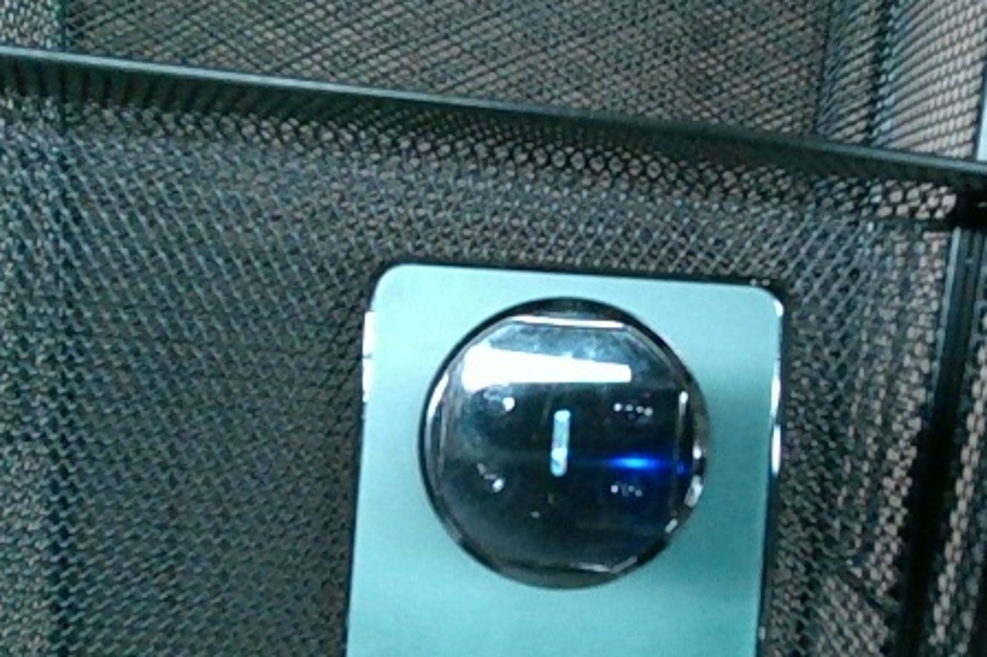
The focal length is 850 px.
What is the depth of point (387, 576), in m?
0.141
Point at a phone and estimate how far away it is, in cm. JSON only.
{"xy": [570, 431], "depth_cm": 13.8}
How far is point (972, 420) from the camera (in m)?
0.149
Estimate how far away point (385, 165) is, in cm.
15.7
